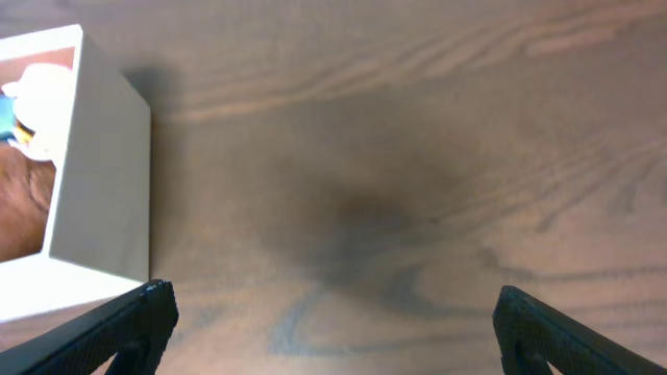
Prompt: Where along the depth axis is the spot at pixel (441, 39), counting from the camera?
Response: 366 millimetres

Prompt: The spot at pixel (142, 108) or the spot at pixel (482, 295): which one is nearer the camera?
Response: The spot at pixel (482, 295)

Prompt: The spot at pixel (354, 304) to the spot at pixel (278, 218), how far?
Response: 94 millimetres

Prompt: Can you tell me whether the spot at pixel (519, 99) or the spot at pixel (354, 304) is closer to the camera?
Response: The spot at pixel (354, 304)

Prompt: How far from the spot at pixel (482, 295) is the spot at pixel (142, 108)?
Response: 348 millimetres

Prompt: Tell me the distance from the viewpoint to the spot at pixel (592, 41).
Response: 352 millimetres

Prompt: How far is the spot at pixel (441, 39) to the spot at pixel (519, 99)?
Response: 106 millimetres

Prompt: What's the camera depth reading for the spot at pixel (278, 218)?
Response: 289 millimetres

